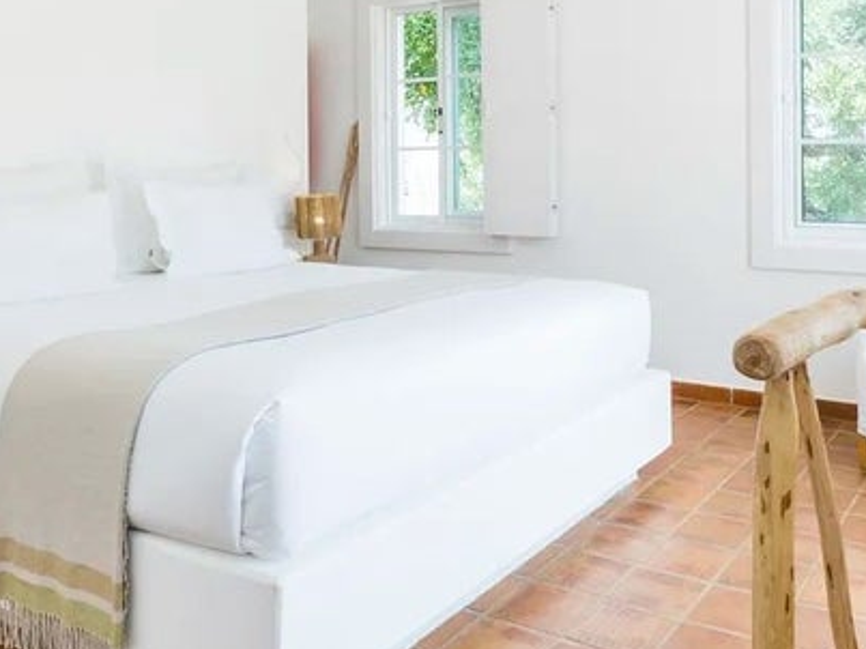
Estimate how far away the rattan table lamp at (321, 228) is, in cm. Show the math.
Opposite edges: (318, 192), (318, 261)
Real size ≈ 32.9 cm
Size in the image = 261 − 192 = 69 px
Focal length ≈ 900 px
Depth = focal length × real size / size in the image = 900 × 32.9 / 69 = 429.1 cm
